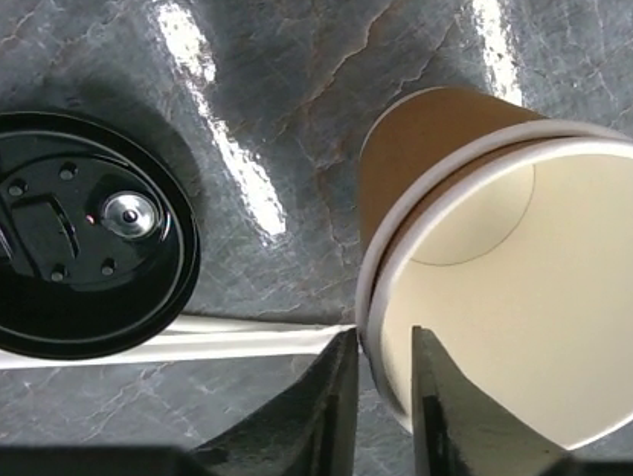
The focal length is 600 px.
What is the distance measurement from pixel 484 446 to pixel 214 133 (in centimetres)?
16.4

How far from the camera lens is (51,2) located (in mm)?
194

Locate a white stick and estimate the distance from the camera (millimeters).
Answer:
[221, 345], 248 millimeters

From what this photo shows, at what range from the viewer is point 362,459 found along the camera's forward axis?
0.30 m

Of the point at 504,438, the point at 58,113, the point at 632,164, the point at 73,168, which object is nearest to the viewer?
the point at 504,438

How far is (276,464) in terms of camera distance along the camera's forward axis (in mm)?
71

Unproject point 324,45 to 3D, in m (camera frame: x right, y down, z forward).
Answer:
(0.003, -0.065, 0.205)

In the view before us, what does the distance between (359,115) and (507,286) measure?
0.264 feet

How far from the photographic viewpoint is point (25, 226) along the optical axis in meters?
0.22

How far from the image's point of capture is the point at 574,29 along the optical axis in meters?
0.21

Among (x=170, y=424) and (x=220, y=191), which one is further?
(x=170, y=424)

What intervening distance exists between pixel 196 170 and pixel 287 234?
41 mm

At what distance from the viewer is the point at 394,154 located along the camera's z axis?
0.17 meters

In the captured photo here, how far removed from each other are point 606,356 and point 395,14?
12.9 cm

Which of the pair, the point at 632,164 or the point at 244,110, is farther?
the point at 244,110

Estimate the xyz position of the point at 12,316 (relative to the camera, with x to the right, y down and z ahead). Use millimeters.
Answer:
(-105, 28, 220)

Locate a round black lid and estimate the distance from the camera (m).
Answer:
(48, 235), 0.220 m

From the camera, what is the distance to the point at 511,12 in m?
0.20

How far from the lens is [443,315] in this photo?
0.20 meters
